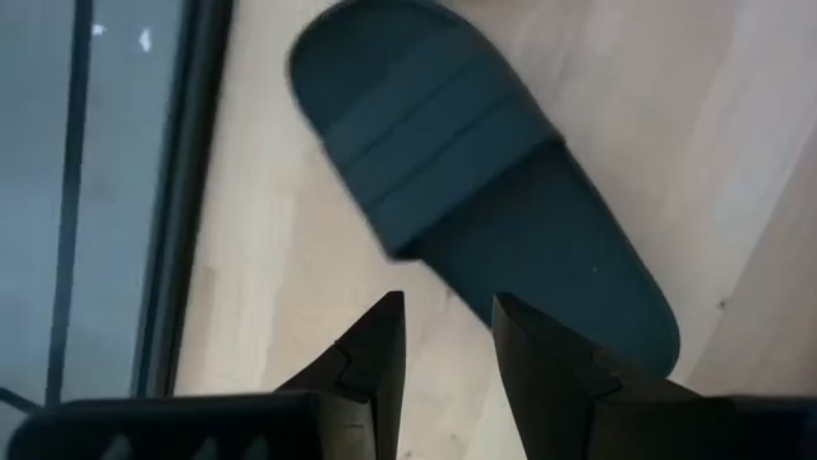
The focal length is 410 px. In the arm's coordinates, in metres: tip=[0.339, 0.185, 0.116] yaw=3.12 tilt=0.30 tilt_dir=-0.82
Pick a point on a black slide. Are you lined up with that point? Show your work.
Black slide: at (498, 238)
Spot straight below the gripper: (475, 247)
Offset right in the image: about 0.012 m
Offset up in the image: about 0.005 m
Image right, in the arm's axes = (cos(yaw), sin(yaw)) = (cos(3.12), sin(3.12)) = (-1.000, 0.022)
Image up, in the arm's axes = (-sin(yaw), cos(yaw)) = (-0.022, -1.000)
Move = offset right * image right + offset up * image up = 0.012 * (-1.000, 0.022) + 0.005 * (-0.022, -1.000) = (-0.012, -0.005) m
Target = tip + move = (0.339, 0.185) + (-0.012, -0.005) = (0.327, 0.180) m
Distance to move = sqrt((-0.012)^2 + (-0.005)^2) = 0.013 m
Lined up (within 0.02 m)? 0.013 < 0.02, so yes
